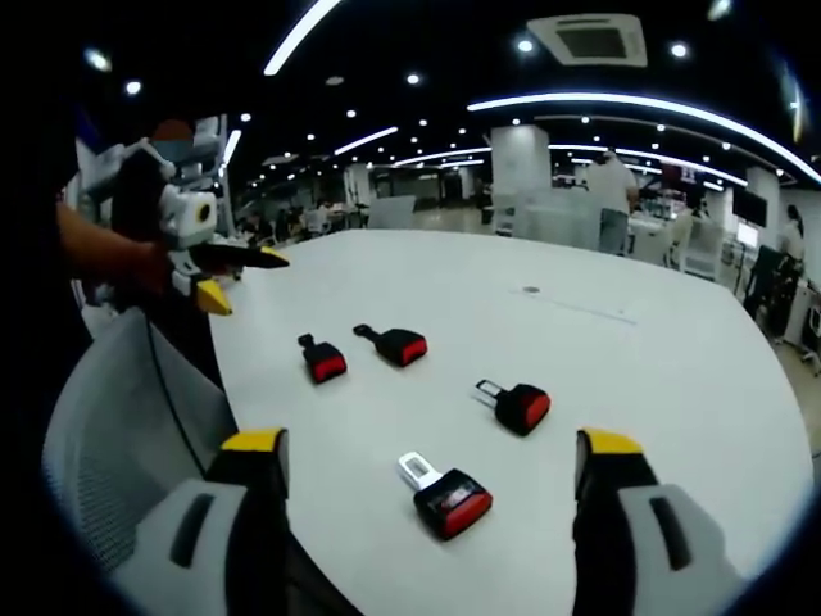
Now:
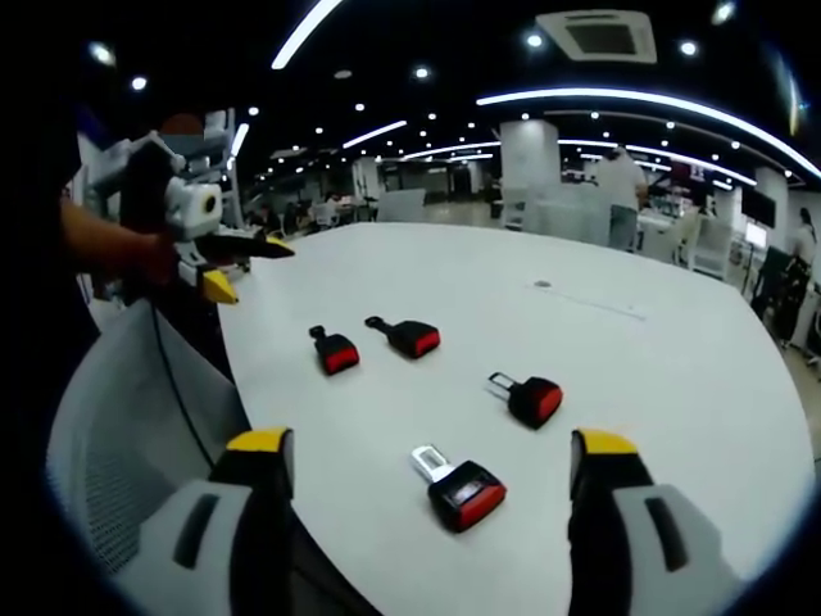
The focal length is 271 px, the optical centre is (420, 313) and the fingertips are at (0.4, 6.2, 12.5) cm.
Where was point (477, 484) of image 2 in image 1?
[463, 492]
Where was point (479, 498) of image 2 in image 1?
[464, 506]
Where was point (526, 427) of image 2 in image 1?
[513, 435]
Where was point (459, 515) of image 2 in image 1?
[445, 523]
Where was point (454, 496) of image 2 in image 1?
[439, 504]
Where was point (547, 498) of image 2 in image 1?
[535, 505]
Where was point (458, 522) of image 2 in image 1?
[444, 530]
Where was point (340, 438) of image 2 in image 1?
[329, 446]
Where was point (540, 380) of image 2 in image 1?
[527, 387]
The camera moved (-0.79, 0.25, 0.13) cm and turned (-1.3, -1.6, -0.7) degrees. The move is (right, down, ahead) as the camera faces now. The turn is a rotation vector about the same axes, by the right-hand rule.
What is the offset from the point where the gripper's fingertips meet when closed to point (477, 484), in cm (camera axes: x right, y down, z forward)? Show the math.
Match in image 1: (463, 492)
Lens distortion: too large to triangulate
Depth by eye ≈ 17.4 cm
Right of the camera ≈ 4.4 cm
Down from the camera ≈ 13.0 cm
Offset = (right, down, depth) − fingertips = (4.4, 13.0, 17.4) − (0.4, 6.2, 12.5) = (4.0, 6.8, 4.9) cm
Would the fingertips close on that exact spot? no
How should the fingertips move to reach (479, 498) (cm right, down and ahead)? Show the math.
Match in image 1: (464, 506)
Lens distortion: too large to triangulate
Depth by eye ≈ 16.3 cm
Right of the camera ≈ 4.4 cm
Down from the camera ≈ 13.7 cm
Offset = (right, down, depth) − fingertips = (4.4, 13.7, 16.3) − (0.4, 6.2, 12.5) = (4.0, 7.5, 3.8) cm
Would the fingertips close on that exact spot? no
